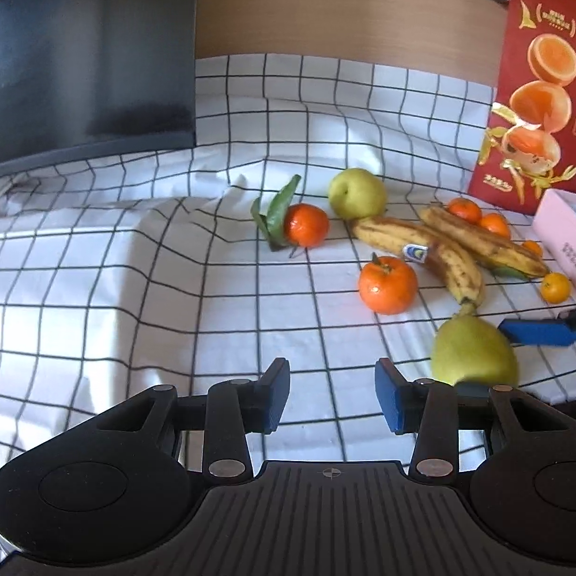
* **the leafy mandarin seen at <305, 225>–the bigger mandarin seen at <386, 284> distance:** 9.7 cm
* **width of the small green pear in scene:** 6.0 cm
* **the bigger mandarin seen at <386, 284> real width:** 4.8 cm
* **proximity winner the checked cloth vs the red snack bag:** the checked cloth
